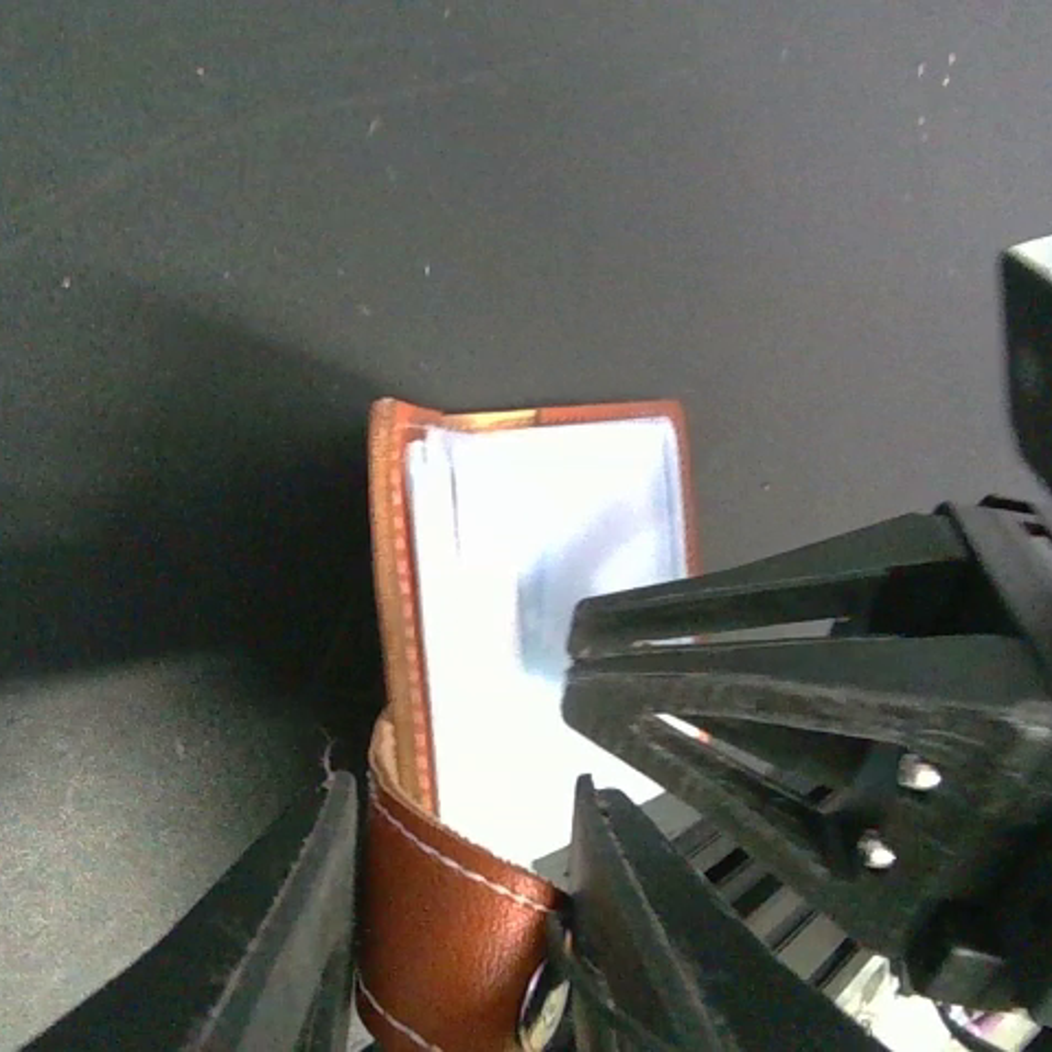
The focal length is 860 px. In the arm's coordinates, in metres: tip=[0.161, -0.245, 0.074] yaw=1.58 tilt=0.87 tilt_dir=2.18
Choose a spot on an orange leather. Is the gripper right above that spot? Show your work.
Orange leather: at (450, 915)
Where the gripper would land: (465, 830)
Gap right in the picture ≈ -0.007 m
Gap up in the picture ≈ -0.006 m
Picture right, in the arm's axes = (cos(yaw), sin(yaw)) = (cos(1.58), sin(1.58)) = (-0.009, 1.000)
Picture up, in the arm's axes = (-sin(yaw), cos(yaw)) = (-1.000, -0.009)
Move = gap right · picture right + gap up · picture up = -0.007 · (-0.009, 1.000) + (-0.006) · (-1.000, -0.009) = (0.006, -0.007) m
New position = tip + move = (0.161, -0.245) + (0.006, -0.007) = (0.167, -0.252) m
Distance to move = √(0.006² + (-0.007)²) = 0.009 m
Lined up (within 0.02 m)? 0.009 < 0.02, so yes
